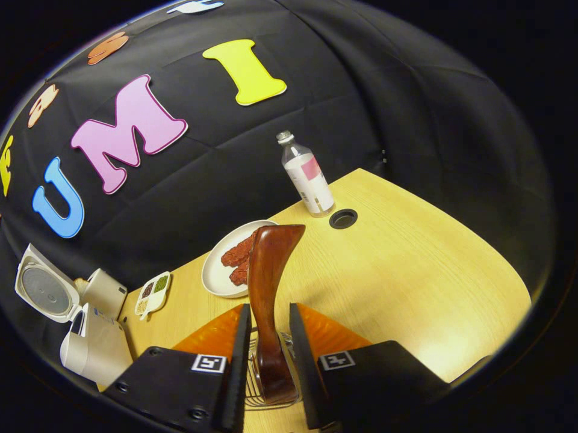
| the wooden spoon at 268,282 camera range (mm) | 114 |
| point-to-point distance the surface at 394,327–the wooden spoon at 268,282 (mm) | 173 |
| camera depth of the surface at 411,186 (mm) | 650 |
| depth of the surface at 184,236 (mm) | 554 |
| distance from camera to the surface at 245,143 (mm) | 499 |
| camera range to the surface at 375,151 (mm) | 653 |
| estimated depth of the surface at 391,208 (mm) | 314 |
